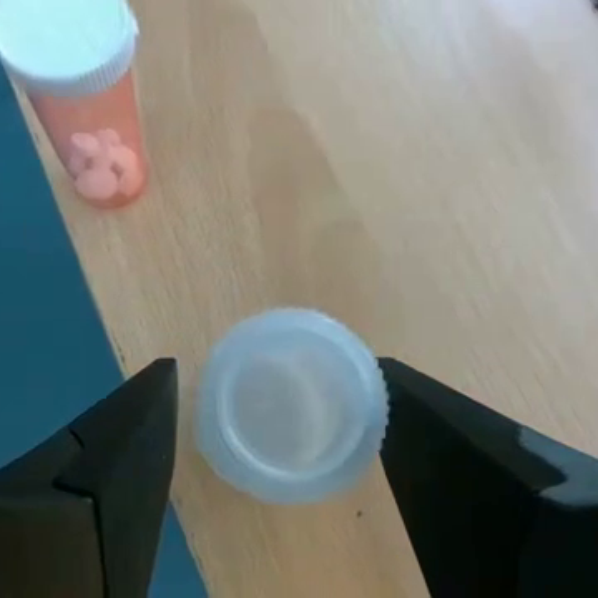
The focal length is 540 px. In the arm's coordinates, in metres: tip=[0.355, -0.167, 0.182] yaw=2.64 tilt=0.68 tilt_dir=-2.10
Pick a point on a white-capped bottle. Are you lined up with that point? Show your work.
White-capped bottle: at (289, 404)
Where the gripper would land if it went straight down: (289, 387)
Offset right in the image ≈ -0.002 m
Offset up in the image ≈ -0.005 m
Image right, in the arm's axes = (cos(yaw), sin(yaw)) = (cos(2.64), sin(2.64)) = (-0.877, 0.481)
Image up, in the arm's axes = (-sin(yaw), cos(yaw)) = (-0.481, -0.877)
Move = offset right × image right + offset up × image up = -0.002 × (-0.877, 0.481) + (-0.005) × (-0.481, -0.877) = (0.004, 0.003) m
Target = tip + move = (0.355, -0.167) + (0.004, 0.003) = (0.359, -0.164) m
Length of the move = √(0.004² + 0.003²) = 0.005 m
Lined up (within 0.02 m)? 0.005 < 0.02, so yes
